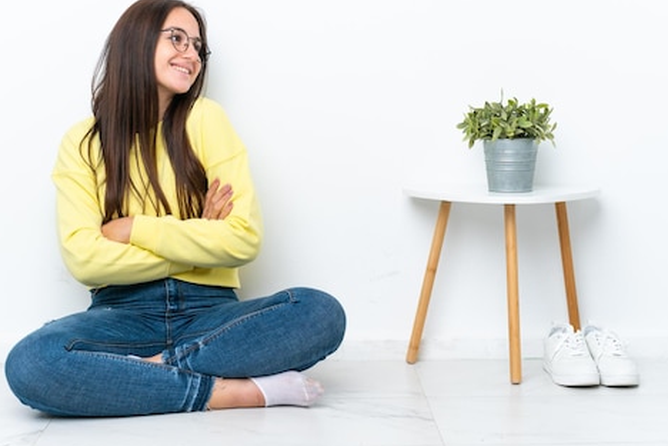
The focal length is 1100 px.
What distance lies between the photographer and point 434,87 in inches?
82.3

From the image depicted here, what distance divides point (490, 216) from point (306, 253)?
1.20 ft

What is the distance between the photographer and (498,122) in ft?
6.35

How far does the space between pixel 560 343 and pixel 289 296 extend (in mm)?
510

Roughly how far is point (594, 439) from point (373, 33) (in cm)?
88

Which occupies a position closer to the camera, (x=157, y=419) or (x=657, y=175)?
(x=157, y=419)

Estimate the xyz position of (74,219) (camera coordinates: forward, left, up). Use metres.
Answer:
(1.84, 0.43, 0.01)

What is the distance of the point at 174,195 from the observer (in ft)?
6.34

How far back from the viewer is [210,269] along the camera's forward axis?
1950 millimetres

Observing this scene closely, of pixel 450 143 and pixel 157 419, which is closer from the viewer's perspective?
pixel 157 419

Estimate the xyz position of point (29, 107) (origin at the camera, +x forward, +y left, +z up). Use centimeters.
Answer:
(207, 57, 22)

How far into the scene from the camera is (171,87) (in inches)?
76.0

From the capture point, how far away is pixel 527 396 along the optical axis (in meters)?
1.85

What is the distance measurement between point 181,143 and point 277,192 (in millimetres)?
244

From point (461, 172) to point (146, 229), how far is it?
636 millimetres

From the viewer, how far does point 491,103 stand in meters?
1.99

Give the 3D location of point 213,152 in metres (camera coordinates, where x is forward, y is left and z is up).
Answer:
(1.93, 0.21, 0.12)

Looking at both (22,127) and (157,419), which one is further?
(22,127)

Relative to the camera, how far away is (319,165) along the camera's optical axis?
210 centimetres

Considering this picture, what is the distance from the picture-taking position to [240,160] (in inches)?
76.0

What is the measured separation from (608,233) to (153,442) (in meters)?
1.01
